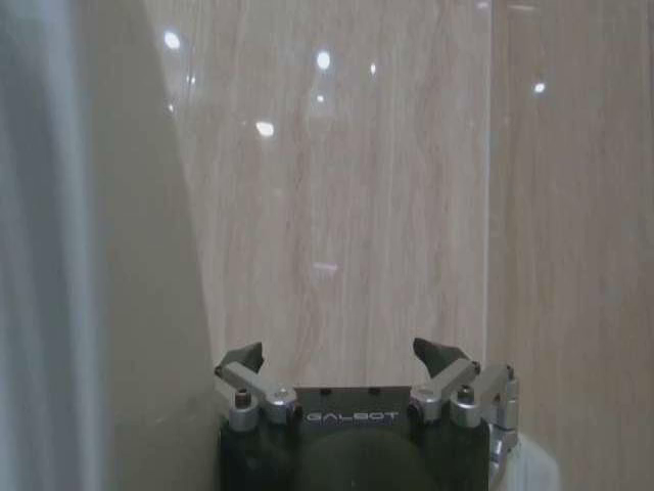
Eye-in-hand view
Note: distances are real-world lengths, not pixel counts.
Operator: How far does point (290, 147) sit from point (344, 32)? Use a full sentence.
Robot: A straight line from point (344, 32) to point (290, 147) would be 12.7 centimetres long.
Operator: distance between point (394, 271) and point (296, 333)? Use a full sentence.
Robot: In the real scene, point (394, 271) and point (296, 333) are separated by 12.7 centimetres, point to point.
Operator: How far is point (344, 32) from where the picture was taken? Use a full sentence.
Robot: The photo places point (344, 32) at a depth of 40.0 centimetres.
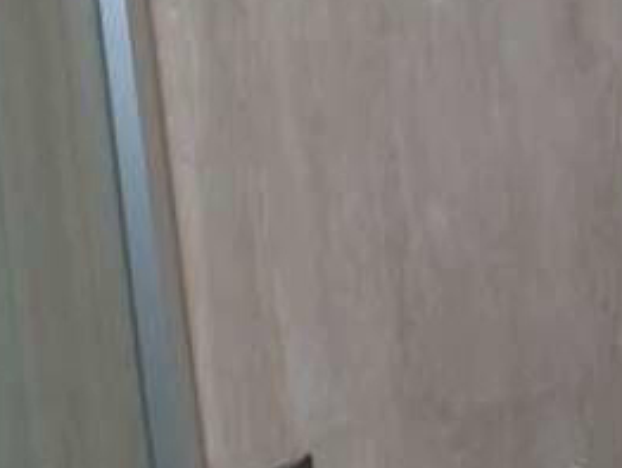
Operator: How far does point (108, 414) sit from point (544, 400)? Use a full sentence.
Robot: A straight line from point (544, 400) to point (108, 414) would be 35.2 centimetres long.
Operator: distance between point (255, 443) and point (573, 260)? Use a full sentence.
Robot: In the real scene, point (255, 443) and point (573, 260) are separated by 28.7 centimetres, point to point.
Operator: How far is point (468, 219) from where the picture was taken? Use a full sentence.
Robot: The photo places point (468, 219) at a depth of 63.3 centimetres.
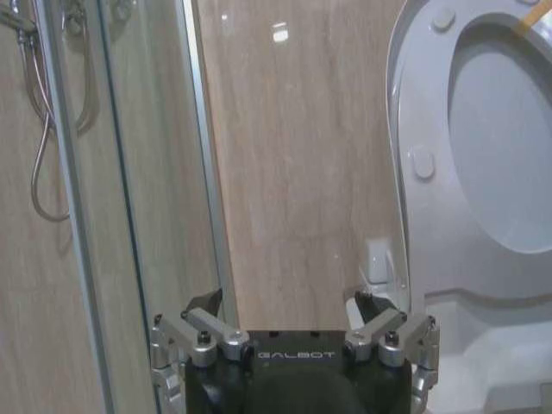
Operator: How far does point (49, 27) sit from point (22, 258)? Use a full sentence.
Robot: A straight line from point (22, 258) to point (49, 27) would be 72.3 centimetres long.
Operator: distance between point (21, 336) and point (502, 212)? Use a full sentence.
Robot: In the real scene, point (21, 336) and point (502, 212) are separated by 125.5 centimetres, point to point.
Operator: How far is point (49, 27) from where the picture was taken? Use a full sentence.
Robot: The photo places point (49, 27) at a depth of 36.9 centimetres.
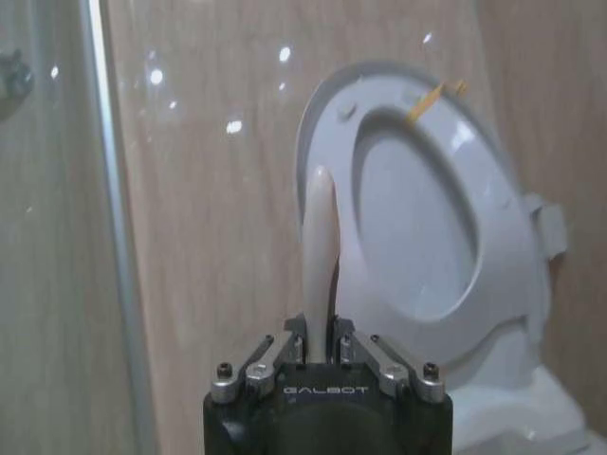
Operator: How far does point (326, 157) sit from point (108, 426)? Use a full sentence.
Robot: A straight line from point (108, 426) to point (326, 157) would be 63.0 centimetres long.
Operator: distance between point (330, 37) and point (393, 79)? Use a full sentence.
Robot: In the real scene, point (330, 37) and point (393, 79) are separated by 37.6 centimetres, point to point.
Operator: How far is point (393, 79) from where the picture was taken? Use a full sentence.
Robot: The photo places point (393, 79) at a depth of 60.6 centimetres.
